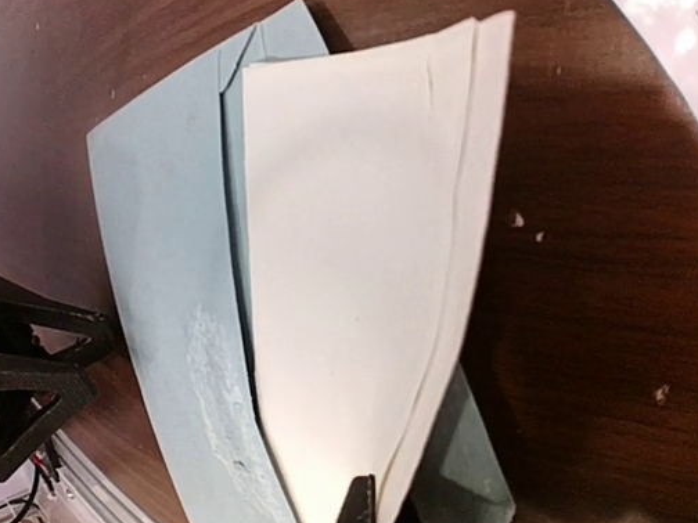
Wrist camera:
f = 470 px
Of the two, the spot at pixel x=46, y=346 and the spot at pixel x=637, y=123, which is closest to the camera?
the spot at pixel x=637, y=123

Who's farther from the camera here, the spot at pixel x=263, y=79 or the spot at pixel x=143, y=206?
the spot at pixel x=143, y=206

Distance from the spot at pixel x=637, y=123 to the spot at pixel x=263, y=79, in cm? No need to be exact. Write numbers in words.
nine centimetres

